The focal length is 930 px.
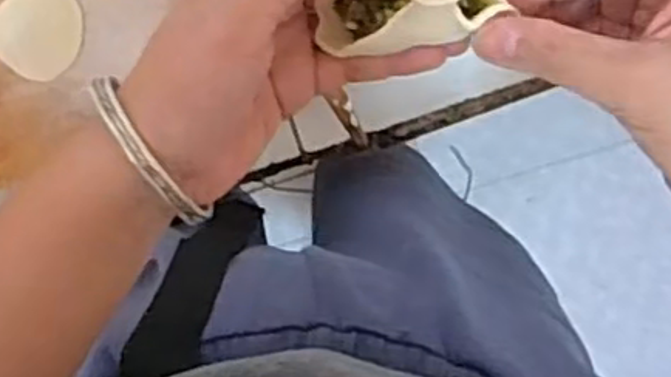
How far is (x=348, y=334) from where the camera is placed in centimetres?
45.5

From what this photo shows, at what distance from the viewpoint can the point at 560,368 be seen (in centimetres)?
50.5

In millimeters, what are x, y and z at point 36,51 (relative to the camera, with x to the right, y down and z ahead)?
(-208, -95, 620)

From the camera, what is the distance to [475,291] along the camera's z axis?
0.53 meters

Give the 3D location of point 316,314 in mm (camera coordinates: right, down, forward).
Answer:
(-11, 61, 464)

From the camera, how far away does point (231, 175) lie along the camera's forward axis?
1.099 feet

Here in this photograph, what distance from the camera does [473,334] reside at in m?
0.48

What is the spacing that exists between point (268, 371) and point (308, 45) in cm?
14.8

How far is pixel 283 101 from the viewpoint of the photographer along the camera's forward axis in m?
0.35

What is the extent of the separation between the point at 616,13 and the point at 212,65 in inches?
6.34

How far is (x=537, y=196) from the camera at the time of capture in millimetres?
1368

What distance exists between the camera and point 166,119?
0.29 m

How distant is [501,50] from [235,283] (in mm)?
213

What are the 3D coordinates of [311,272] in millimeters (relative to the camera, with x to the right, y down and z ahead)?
(-14, 43, 490)

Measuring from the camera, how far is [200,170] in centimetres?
31.6
